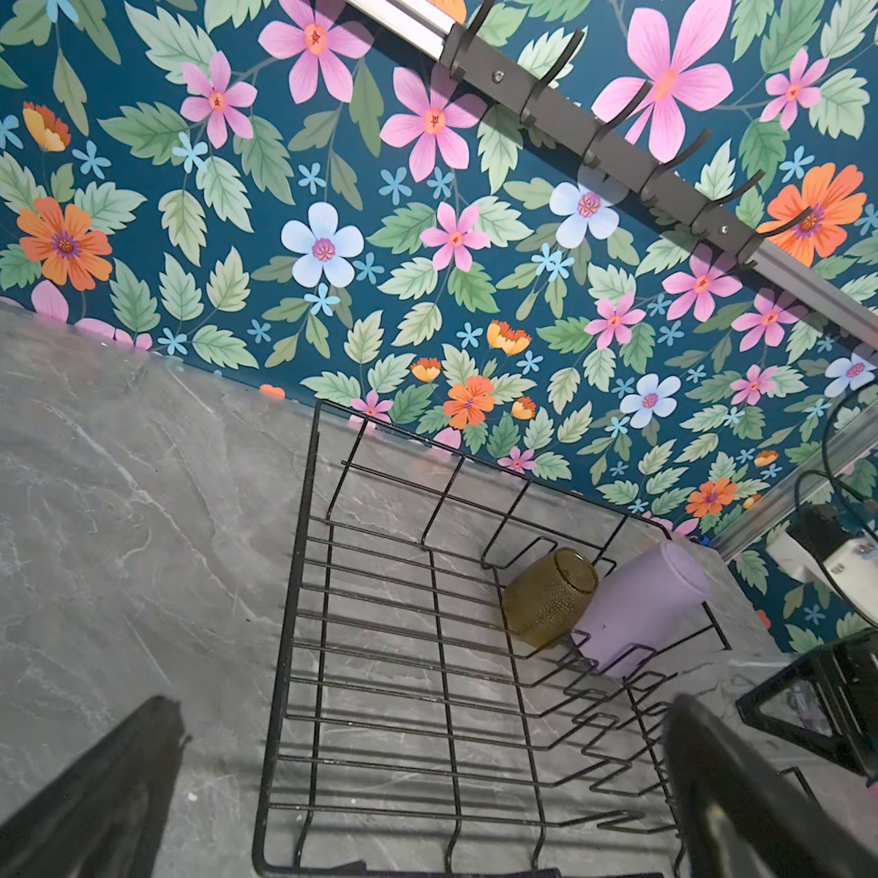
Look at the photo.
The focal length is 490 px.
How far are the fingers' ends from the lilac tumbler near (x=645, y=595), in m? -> ~0.441 meters
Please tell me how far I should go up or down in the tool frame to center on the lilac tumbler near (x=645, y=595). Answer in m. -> down: 0.245 meters
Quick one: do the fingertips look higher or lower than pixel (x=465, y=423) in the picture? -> lower
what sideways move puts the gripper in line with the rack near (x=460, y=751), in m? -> right: 0.033 meters
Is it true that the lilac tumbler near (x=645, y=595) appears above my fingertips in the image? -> yes
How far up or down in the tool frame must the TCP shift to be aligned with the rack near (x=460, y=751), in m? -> down: 0.311 meters
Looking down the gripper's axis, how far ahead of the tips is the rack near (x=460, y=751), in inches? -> ~7.8 inches
